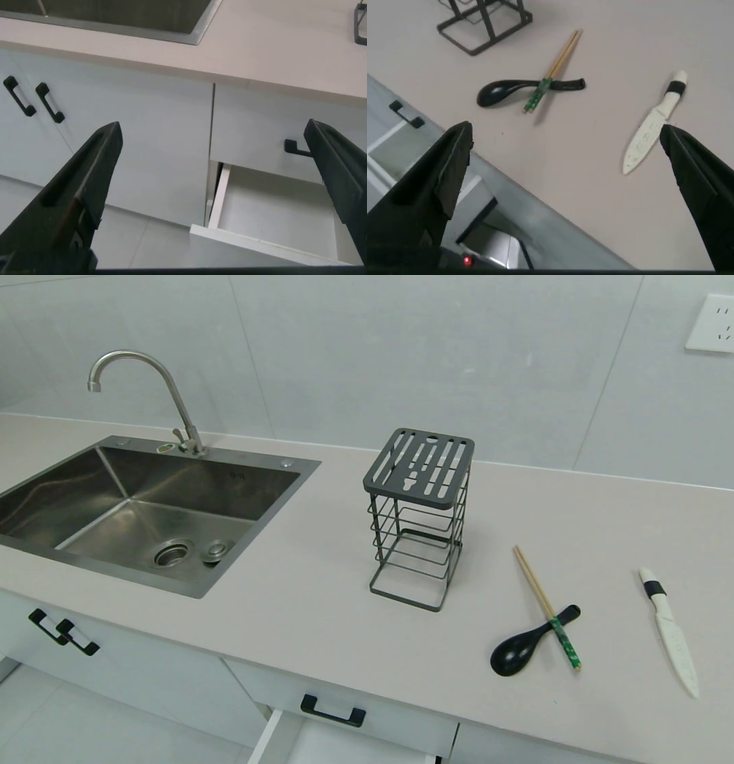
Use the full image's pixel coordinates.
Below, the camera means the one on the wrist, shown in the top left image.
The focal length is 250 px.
The camera is separated from pixel (252, 234) by 58.3cm.
The camera is separated from the open drawer at (273, 210) by 61.6cm.
The camera is separated from pixel (211, 69) by 32.8cm.
The camera is separated from pixel (35, 99) by 50.7cm.
The camera is separated from pixel (131, 72) by 37.3cm.
The camera is separated from pixel (221, 198) by 51.7cm.
